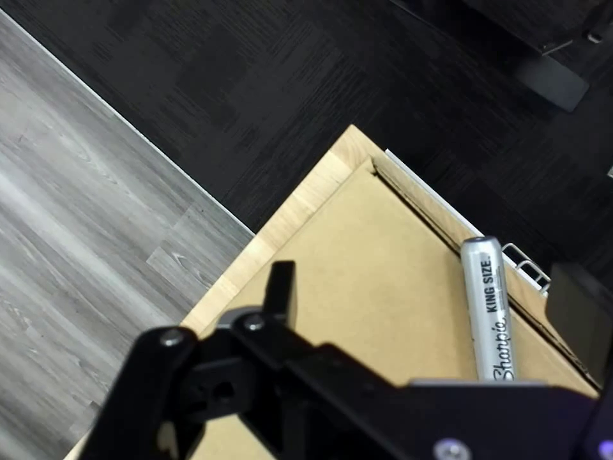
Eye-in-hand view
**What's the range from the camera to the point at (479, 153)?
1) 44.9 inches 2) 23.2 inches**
1

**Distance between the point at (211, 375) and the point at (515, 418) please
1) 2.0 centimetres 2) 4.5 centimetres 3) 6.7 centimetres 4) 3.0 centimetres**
3

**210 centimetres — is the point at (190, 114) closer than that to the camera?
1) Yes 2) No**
1

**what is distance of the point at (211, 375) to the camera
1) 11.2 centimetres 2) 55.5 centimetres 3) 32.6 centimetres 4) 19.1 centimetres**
1

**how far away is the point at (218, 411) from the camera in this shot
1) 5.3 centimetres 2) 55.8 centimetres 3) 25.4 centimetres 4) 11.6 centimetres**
4

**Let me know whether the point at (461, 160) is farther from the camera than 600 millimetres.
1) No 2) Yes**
2

